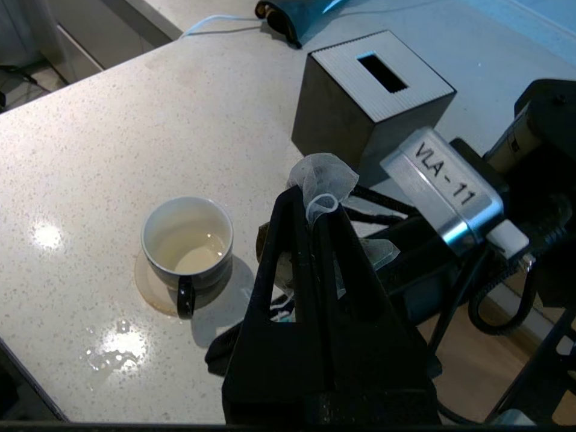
distance from camera to the black tissue box near (x=370, y=90) (cm)? Roughly is fine. Just the number.
Answer:
45
How far is it from pixel (x=344, y=115) over to the black tissue box near (x=370, y=90) (cm)? Roughly is fine. Just the number.
Answer:
4
At what distance from the camera does pixel (x=31, y=372) appear (cm)? Roughly is fine. Just the number.
Answer:
38
Need to know if pixel (x=265, y=131) is further from the camera than pixel (x=208, y=217). (Y/N)
Answer:
Y
